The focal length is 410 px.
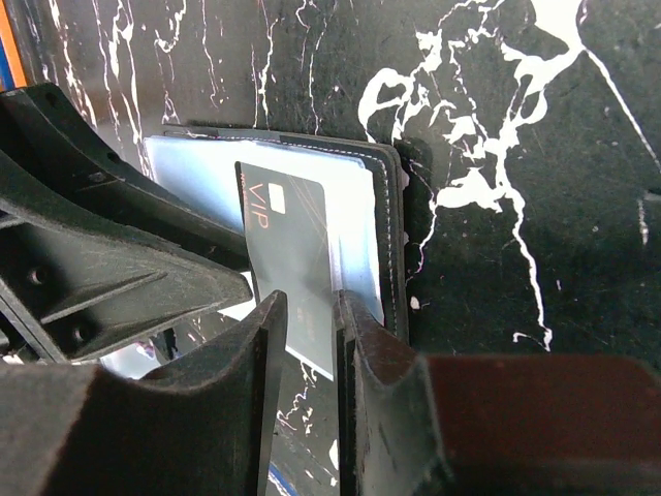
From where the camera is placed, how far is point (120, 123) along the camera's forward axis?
0.284 metres

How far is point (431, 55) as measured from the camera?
0.104m

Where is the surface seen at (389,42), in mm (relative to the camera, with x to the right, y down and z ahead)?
(16, -58, 112)

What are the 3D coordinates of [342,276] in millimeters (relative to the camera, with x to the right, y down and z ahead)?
(4, 9, 143)

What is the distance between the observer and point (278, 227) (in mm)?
160

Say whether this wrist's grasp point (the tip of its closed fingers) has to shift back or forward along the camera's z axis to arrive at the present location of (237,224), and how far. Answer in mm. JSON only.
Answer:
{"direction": "forward", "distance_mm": 35}

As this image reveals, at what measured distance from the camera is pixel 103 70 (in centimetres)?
27.2

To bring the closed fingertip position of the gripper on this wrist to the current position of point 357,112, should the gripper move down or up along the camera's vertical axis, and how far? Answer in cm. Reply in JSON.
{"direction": "up", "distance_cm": 6.1}

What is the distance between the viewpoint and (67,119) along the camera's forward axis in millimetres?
173

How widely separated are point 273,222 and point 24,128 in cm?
11.0

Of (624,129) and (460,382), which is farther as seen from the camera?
(624,129)

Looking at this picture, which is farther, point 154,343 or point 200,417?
point 154,343

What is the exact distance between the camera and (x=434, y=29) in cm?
10.2

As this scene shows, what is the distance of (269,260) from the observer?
17.4 cm

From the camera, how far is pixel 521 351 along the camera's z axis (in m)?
0.115

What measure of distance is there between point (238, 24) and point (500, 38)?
0.106 metres

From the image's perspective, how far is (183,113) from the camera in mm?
211

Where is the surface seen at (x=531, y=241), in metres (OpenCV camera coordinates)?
(0.050, -0.003, 0.102)

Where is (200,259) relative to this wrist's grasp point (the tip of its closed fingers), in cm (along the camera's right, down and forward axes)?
(-4.5, -1.3, 1.6)

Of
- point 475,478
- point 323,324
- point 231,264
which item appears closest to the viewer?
point 475,478

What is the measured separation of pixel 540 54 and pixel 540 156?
0.022 metres

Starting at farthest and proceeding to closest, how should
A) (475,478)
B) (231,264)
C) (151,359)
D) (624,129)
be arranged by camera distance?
(151,359) > (231,264) > (624,129) > (475,478)

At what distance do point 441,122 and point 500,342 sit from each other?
6.5 cm

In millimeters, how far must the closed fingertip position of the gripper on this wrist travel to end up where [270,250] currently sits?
33

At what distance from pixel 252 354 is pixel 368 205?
0.058 m

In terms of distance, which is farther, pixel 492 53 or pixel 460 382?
pixel 492 53

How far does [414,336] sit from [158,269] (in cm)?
10.2
